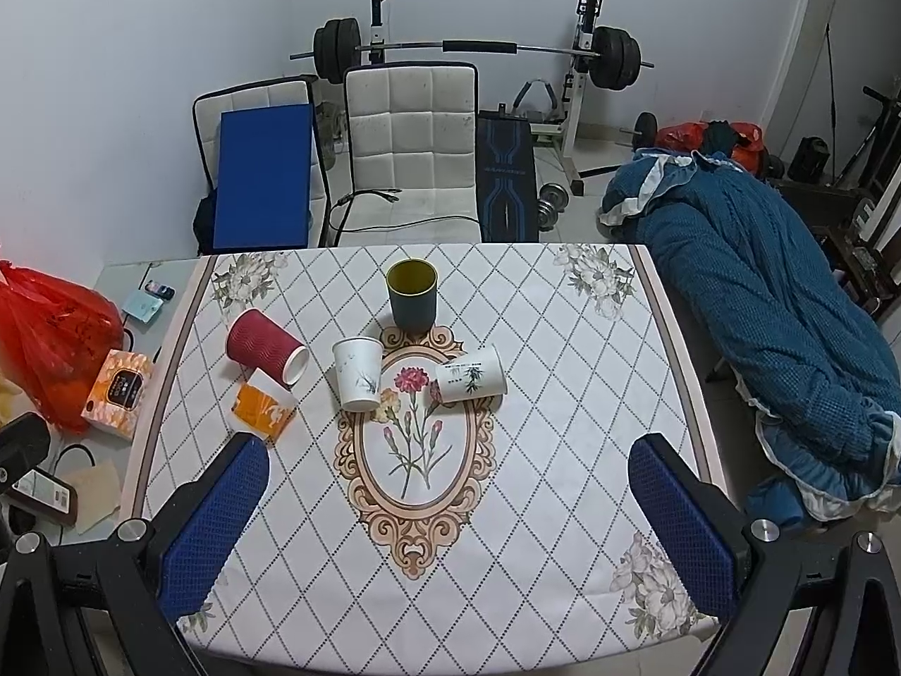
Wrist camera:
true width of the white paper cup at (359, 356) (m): 0.06
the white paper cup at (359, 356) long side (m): 0.10
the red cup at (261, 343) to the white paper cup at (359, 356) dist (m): 0.15
